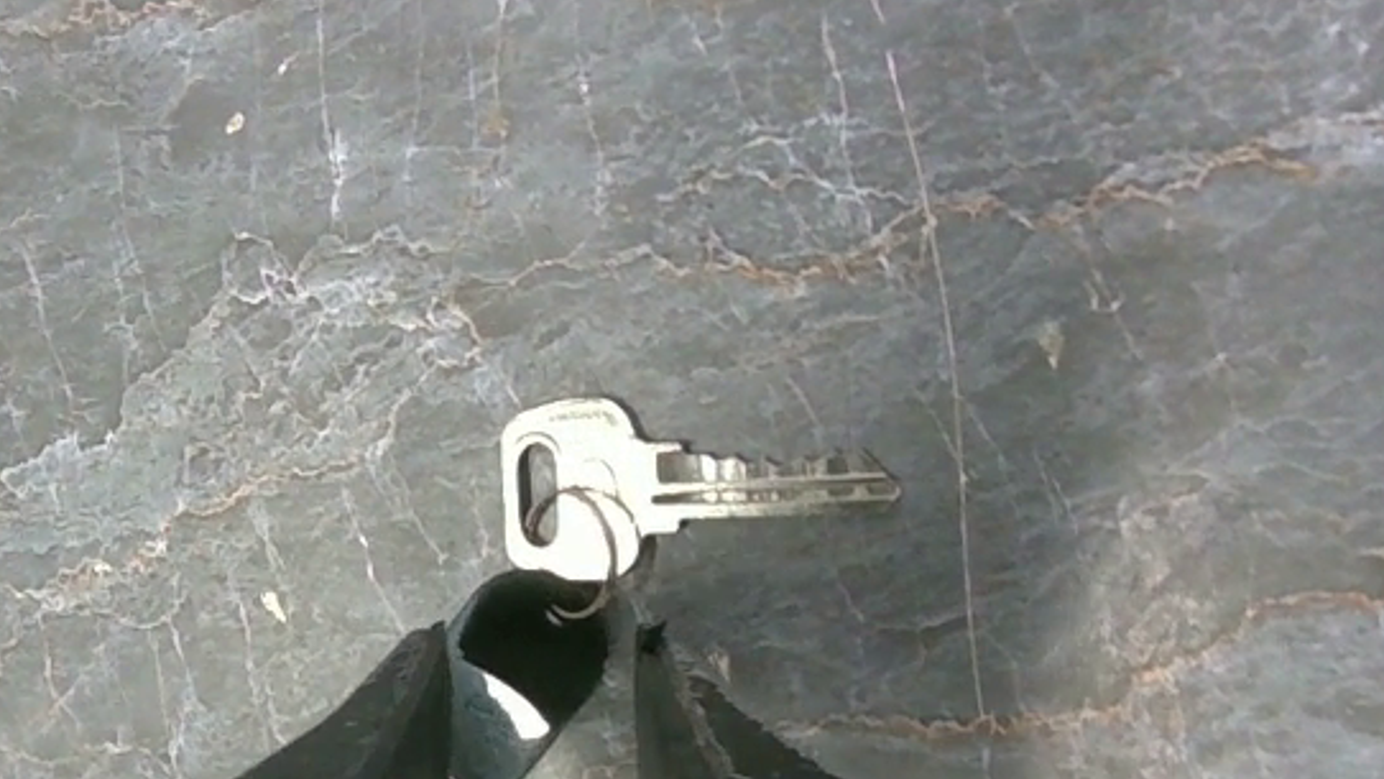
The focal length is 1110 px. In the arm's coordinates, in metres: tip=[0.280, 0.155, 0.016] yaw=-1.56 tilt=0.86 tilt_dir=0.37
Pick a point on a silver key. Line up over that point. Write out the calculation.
Silver key: pixel (609, 486)
Where the gripper would land: (548, 647)
Error right in the image ≈ 0.007 m
Error up in the image ≈ 0.022 m
Image right, in the arm's axes = (cos(yaw), sin(yaw)) = (cos(-1.56), sin(-1.56)) = (0.011, -1.000)
Image up, in the arm's axes = (-sin(yaw), cos(yaw)) = (1.000, 0.011)
Move = error right × image right + error up × image up = 0.007 × (0.011, -1.000) + 0.022 × (1.000, 0.011) = (0.022, -0.007) m
Goal = tip + move = (0.280, 0.155) + (0.022, -0.007) = (0.302, 0.148) m
Length of the move = √(0.022² + (-0.007)²) = 0.023 m
Lined up to begin with (within 0.02 m)? 0.023 ≥ 0.02, so no
